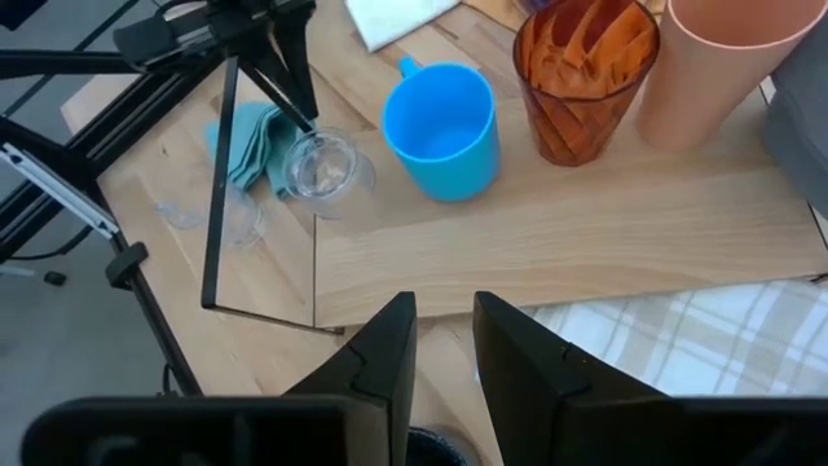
Prompt: Would someone who claims the white checked cloth at (731, 341) lies left of the image centre be mistaken?
Response: Yes

Prompt: When the wrist drifts right in the image from above the amber cup at (576, 110), is it going toward or away from the tan cup at (740, 56)?
Response: Toward

Prompt: Starting at the tan cup at (740, 56) in the picture, which direction, right or left, leads horizontally to the light blue mug at (437, 111)?
Response: Left

Prompt: Which side of the light blue mug at (437, 111), right or left in the camera view, faces away from the amber cup at (576, 110)?
Response: Left

Prompt: Should the operator aim the camera further left or right to push the white checked cloth at (731, 341) out of the frame sooner?
Response: Left

Prompt: If the lens is focused on the tan cup at (740, 56), should I tell the photographer to turn the focus farther or nearer to sharpen the light blue mug at (437, 111)?
Response: Farther

